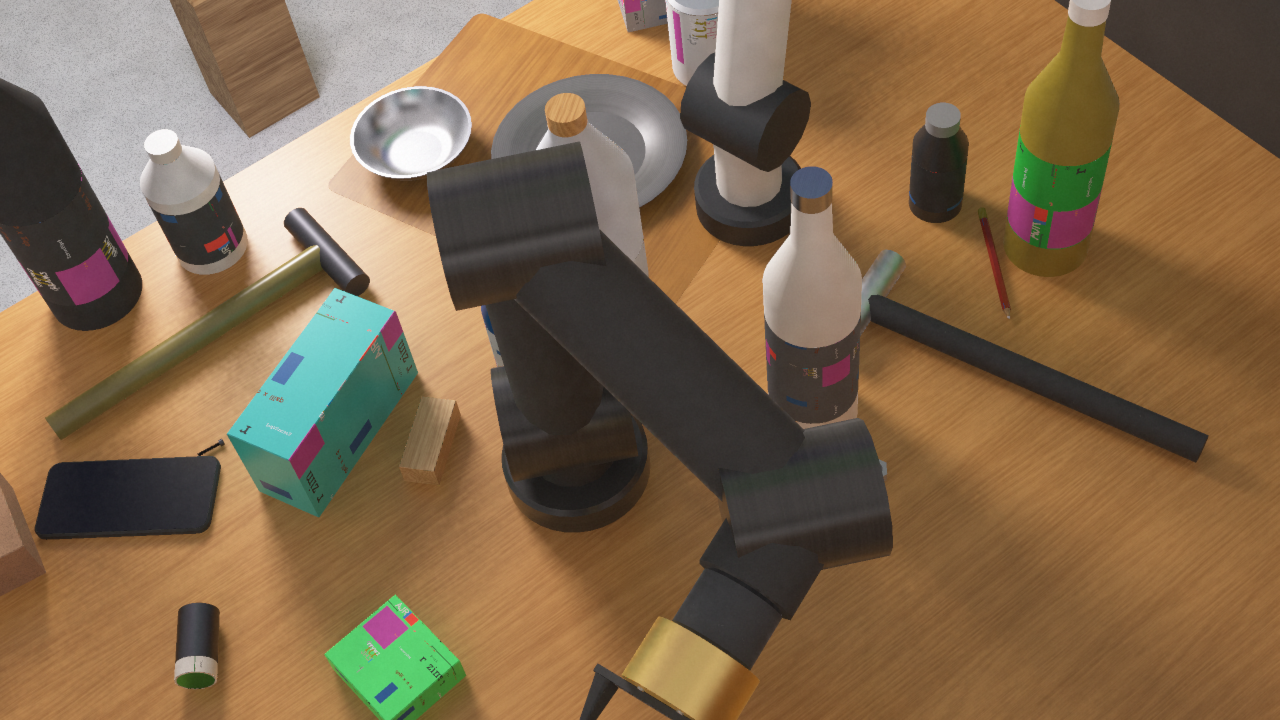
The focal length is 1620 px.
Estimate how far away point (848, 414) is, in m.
1.351
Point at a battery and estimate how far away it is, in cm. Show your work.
Location: (197, 646)
Opposite edges: (195, 688), (198, 603)
Apparent span = √((198 - 195)² + (688 - 603)²) = 85 px
Actual span ≈ 6.7 cm
Depth = focal length · actual span / apparent span = 1620 · 6.7 / 85 = 127.7 cm
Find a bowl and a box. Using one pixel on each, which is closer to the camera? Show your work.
Bowl: at (411, 133), depth ≈ 161.7 cm
Box: at (395, 663), depth ≈ 126.2 cm
Depths: 126.2 < 161.7
Answer: box
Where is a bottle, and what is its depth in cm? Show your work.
Location: (938, 165)
Opposite edges: (911, 160), (966, 165)
Apparent span = √((966 - 911)² + (165 - 160)²) = 55 px
Actual span ≈ 4.8 cm
Depth = focal length · actual span / apparent span = 1620 · 4.8 / 55 = 141.4 cm
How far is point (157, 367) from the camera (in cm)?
146.2
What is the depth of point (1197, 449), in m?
1.313
